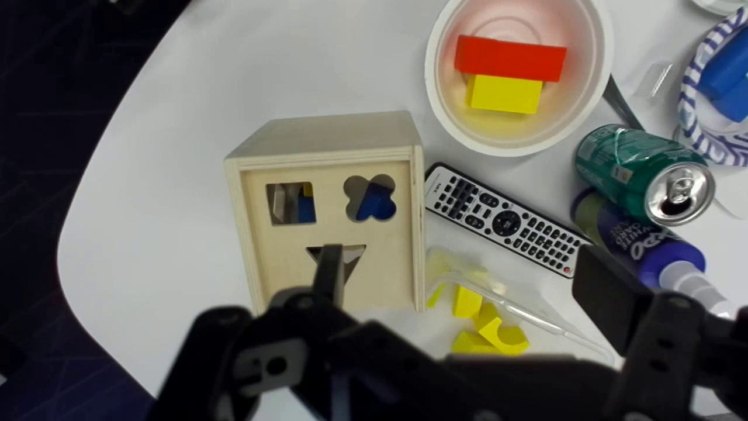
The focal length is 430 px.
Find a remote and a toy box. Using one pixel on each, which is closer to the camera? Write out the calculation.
Remote: at (505, 222), depth ≈ 46.5 cm
Toy box: at (275, 258), depth ≈ 35.4 cm
Depths: 35.4 < 46.5
Closer: toy box
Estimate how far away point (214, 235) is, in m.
0.477
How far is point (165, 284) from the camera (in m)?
0.501
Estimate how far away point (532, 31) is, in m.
0.398
